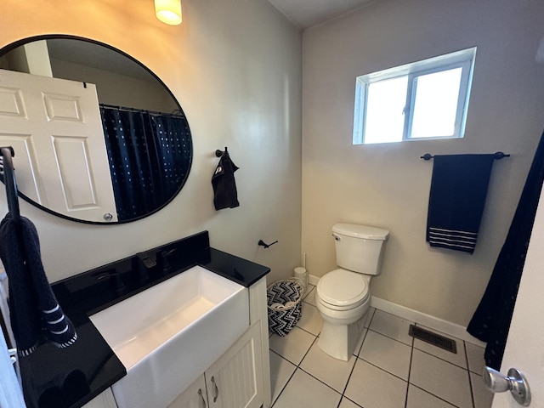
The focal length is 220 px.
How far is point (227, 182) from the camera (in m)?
1.363
